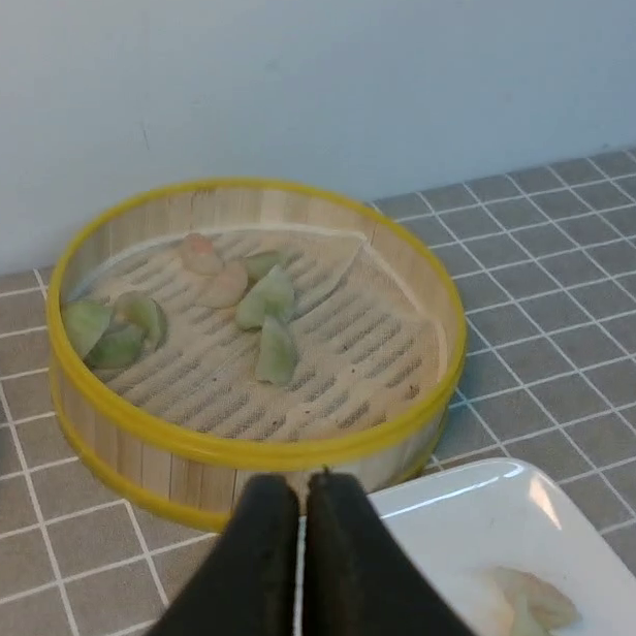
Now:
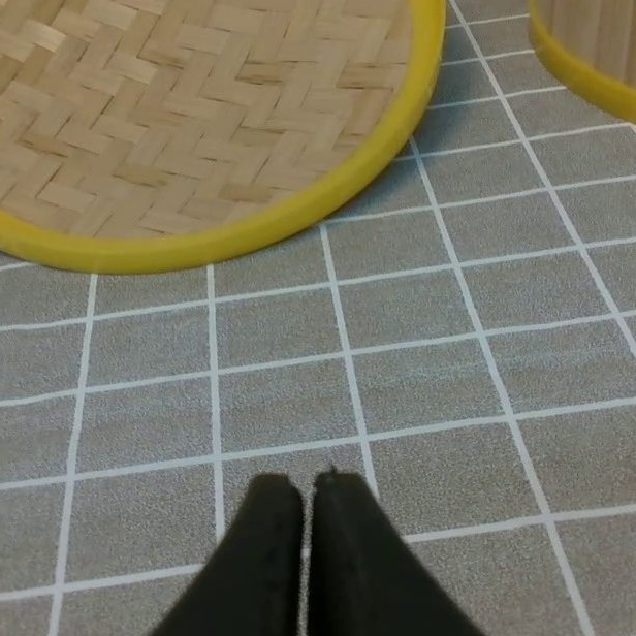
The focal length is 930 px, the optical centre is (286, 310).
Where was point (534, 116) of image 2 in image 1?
[51, 494]
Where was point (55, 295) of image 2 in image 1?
out of view
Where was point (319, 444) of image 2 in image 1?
out of view
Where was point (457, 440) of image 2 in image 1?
out of view
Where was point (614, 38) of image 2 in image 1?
[107, 444]
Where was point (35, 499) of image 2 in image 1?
out of view
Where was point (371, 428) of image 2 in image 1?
out of view
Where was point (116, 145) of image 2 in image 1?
out of view
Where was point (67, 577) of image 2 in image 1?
out of view
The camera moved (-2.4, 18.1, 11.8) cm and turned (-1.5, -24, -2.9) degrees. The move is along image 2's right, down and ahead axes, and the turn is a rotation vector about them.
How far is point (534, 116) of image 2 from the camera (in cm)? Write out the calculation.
In image 1: (51, 494)
Lens distortion: small
Without the rotation = (51, 494) rotated by (1.5, 24, 2.9) degrees = (439, 463)
Shift in y = 463 - 116 = 347 px
Pixels from centre = 463 - 310 = 153 px
Depth = (focal length * move down - pixels from centre * move ahead) / shift = (930 * 18.1 - 153 * 11.8) / 347 = (16833 - 1805.4) / 347 = 15027.6 / 347 = 43.3 cm
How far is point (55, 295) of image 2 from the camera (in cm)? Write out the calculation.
In image 1: out of view, so can't triangulate
Depth: about 37.6 cm
